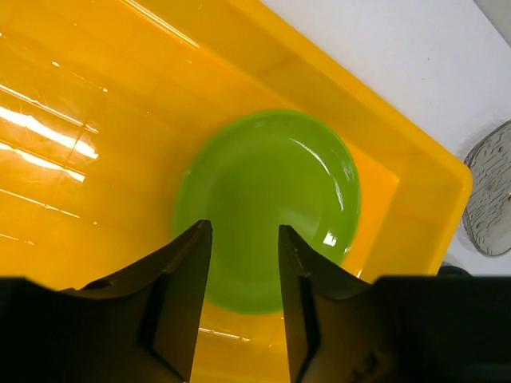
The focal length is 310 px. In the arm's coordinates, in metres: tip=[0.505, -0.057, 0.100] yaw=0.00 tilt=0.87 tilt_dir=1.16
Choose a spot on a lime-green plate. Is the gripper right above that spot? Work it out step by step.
Lime-green plate: at (275, 169)
Where the gripper would land: (200, 208)
Gap right in the picture ≈ 0.057 m
Gap up in the picture ≈ 0.026 m
Picture right, in the arm's axes = (cos(yaw), sin(yaw)) = (cos(0.00), sin(0.00)) = (1.000, 0.000)
Picture up, in the arm's axes = (-sin(yaw), cos(yaw)) = (0.000, 1.000)
Move = gap right × picture right + gap up × picture up = 0.057 × (1.000, 0.000) + 0.026 × (0.000, 1.000) = (0.057, 0.026) m
New position = tip + move = (0.505, -0.057) + (0.057, 0.026) = (0.562, -0.031) m
Length of the move = √(0.057² + 0.026²) = 0.063 m
Lined up (within 0.02 m)? 0.063 ≥ 0.02, so no
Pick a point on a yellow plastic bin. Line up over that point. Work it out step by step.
Yellow plastic bin: at (117, 87)
Where the gripper would land: (200, 208)
Gap right in the picture ≈ -0.051 m
Gap up in the picture ≈ 0.077 m
Picture right, in the arm's axes = (cos(yaw), sin(yaw)) = (cos(0.00), sin(0.00)) = (1.000, 0.000)
Picture up, in the arm's axes = (-sin(yaw), cos(yaw)) = (0.000, 1.000)
Move = gap right × picture right + gap up × picture up = -0.051 × (1.000, 0.000) + 0.077 × (0.000, 1.000) = (-0.051, 0.077) m
New position = tip + move = (0.505, -0.057) + (-0.051, 0.077) = (0.454, 0.020) m
Length of the move = √((-0.051)² + 0.077²) = 0.092 m
Lined up to begin with (within 0.02 m)? 0.092 ≥ 0.02, so no
